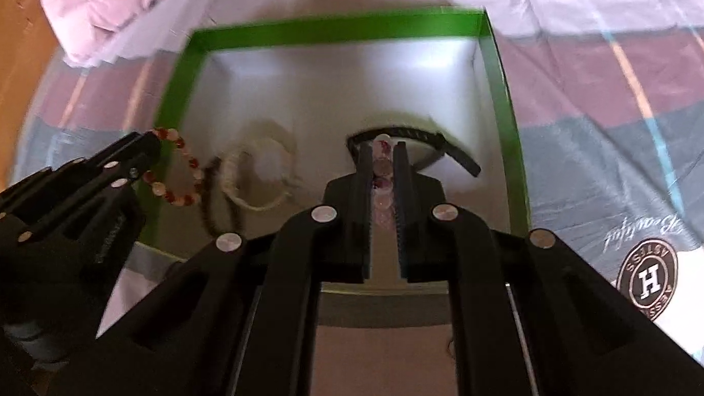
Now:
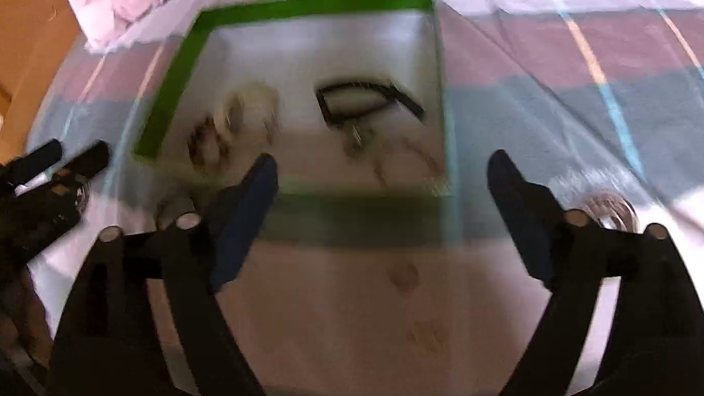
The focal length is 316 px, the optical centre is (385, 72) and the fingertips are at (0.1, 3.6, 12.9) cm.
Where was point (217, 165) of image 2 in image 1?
[230, 227]
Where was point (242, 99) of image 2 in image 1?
[251, 147]
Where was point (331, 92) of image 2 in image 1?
[363, 140]
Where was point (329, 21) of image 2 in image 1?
[354, 47]
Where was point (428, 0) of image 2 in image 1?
[481, 27]
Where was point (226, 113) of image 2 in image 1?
[233, 166]
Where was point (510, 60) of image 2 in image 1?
[561, 93]
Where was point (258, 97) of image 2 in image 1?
[271, 145]
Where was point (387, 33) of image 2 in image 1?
[425, 61]
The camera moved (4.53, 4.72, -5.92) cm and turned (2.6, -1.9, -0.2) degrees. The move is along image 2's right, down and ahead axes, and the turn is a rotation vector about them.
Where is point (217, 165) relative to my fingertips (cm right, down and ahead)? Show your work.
Match in image 1: (230, 227)
Lens distortion: too large to triangulate
Depth ≈ 27.9 cm
Right of the camera ≈ -17.1 cm
Down from the camera ≈ 9.5 cm
Offset = (right, down, depth) - fingertips = (-17.1, 9.5, 27.9) - (0.1, 3.6, 12.9) = (-17.2, 5.9, 15.0) cm
Would closing now pinch that exact spot? no
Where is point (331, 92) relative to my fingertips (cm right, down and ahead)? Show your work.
Match in image 1: (363, 140)
Lens distortion: small
Without the rotation = (363, 140) rotated by (-2.6, 1.9, 0.2) degrees = (373, 155)
Shift in y = 155 - 92 = 63 px
Pixels from centre = 155 - 72 = 83 px
Depth = (focal length · move down - pixels from centre · move ahead) / shift = (316 · 4.72 - 83 · (-5.92)) / 63 = (1491.52 - (-491.36)) / 63 = 1982.88 / 63 = 31.5 cm
Right of the camera = (x - centre x) · depth / focal length = (331 - 385) · 31.5 / 316 = -5.4 cm
Down from the camera = (y - centre y) · depth / focal length = (92 - 72) · 31.5 / 316 = 2.0 cm
Offset = (right, down, depth) - fingertips = (-5.4, 2.0, 31.5) - (0.1, 3.6, 12.9) = (-5.5, -1.6, 18.6) cm
Would closing now pinch that exact spot? no
